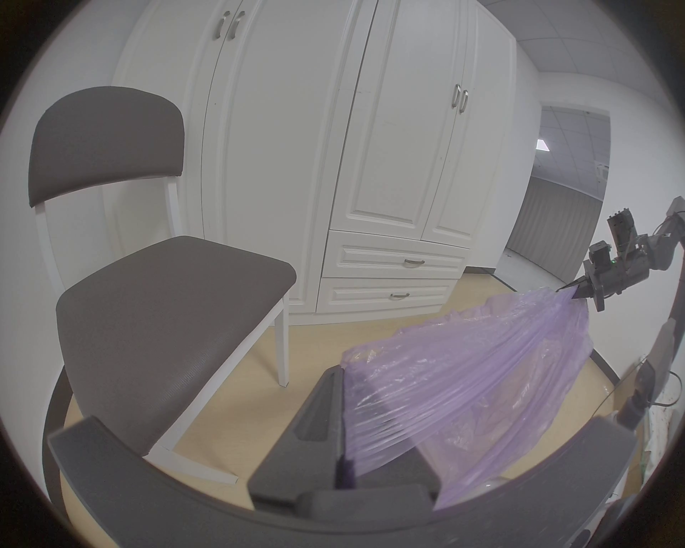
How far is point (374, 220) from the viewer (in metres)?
0.636

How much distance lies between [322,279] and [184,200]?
0.535 metres

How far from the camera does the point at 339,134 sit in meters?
0.459

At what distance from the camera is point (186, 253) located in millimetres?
315

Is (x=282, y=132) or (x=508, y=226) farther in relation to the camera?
(x=508, y=226)

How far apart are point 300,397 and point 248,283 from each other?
461 millimetres

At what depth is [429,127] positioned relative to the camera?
1.646 ft

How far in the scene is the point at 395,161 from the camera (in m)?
0.546

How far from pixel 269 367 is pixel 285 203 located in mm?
559

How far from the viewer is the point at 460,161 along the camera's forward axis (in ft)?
1.967

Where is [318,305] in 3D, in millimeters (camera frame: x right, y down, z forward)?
(-100, 128, 764)

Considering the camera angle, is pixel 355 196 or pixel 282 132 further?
pixel 355 196

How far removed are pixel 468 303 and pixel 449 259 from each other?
2.308ft

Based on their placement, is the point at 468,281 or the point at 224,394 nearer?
the point at 224,394

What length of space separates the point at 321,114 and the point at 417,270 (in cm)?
71.5

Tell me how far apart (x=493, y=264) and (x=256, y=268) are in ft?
9.014

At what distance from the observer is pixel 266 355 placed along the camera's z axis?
63.2 cm

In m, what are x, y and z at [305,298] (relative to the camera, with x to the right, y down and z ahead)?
(-0.148, 0.095, 0.726)

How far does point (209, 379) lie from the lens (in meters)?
0.164

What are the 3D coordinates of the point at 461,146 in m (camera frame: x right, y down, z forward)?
(0.478, -0.514, 0.565)

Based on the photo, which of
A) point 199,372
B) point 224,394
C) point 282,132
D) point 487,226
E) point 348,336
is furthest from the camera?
point 487,226

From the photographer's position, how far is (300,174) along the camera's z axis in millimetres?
493

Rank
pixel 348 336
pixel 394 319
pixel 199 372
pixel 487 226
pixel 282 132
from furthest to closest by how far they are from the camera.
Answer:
1. pixel 487 226
2. pixel 394 319
3. pixel 348 336
4. pixel 282 132
5. pixel 199 372
